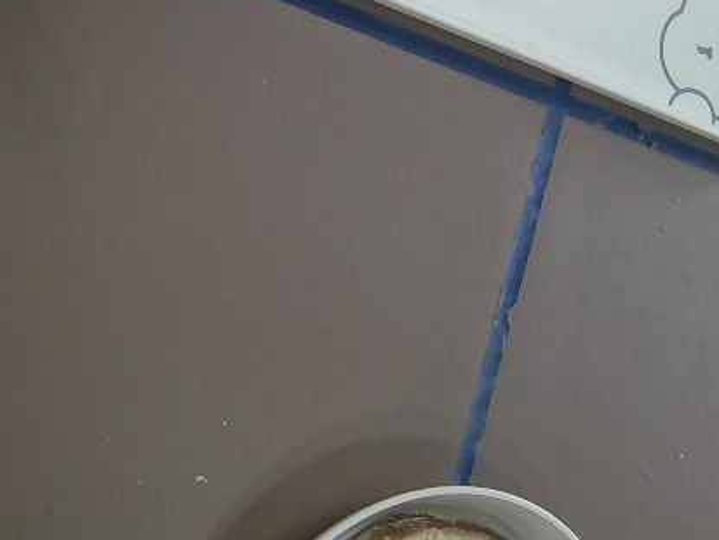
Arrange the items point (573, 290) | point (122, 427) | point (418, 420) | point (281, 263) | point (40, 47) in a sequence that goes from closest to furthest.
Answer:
point (40, 47) < point (122, 427) < point (281, 263) < point (418, 420) < point (573, 290)

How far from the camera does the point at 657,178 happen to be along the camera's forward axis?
0.419 meters

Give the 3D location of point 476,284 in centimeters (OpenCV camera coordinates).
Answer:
(5.4, 0.7, 38.0)

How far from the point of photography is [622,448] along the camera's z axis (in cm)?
42.3

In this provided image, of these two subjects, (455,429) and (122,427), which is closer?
(122,427)

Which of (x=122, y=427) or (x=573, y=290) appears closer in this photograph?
(x=122, y=427)

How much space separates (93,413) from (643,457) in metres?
0.278

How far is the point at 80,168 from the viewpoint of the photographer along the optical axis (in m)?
0.304

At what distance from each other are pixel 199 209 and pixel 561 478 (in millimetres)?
223

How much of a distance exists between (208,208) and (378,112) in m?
0.087

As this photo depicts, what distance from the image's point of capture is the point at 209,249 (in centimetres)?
32.7

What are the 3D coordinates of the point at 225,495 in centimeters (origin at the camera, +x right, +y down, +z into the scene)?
(-5.6, 9.4, 33.8)

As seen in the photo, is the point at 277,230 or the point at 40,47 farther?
the point at 277,230

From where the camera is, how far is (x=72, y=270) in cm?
30.6

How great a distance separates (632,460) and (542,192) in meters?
0.148

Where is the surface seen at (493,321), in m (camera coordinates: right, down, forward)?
(0.062, 0.024, 0.386)

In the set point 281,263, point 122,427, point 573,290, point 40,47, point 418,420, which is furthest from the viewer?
point 573,290

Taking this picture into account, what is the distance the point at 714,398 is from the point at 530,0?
23.2 cm

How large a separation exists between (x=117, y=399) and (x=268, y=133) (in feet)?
0.406

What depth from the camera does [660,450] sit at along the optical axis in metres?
0.433

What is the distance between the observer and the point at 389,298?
1.188ft

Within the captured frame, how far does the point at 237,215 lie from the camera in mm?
331

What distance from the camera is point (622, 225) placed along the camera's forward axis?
412 millimetres
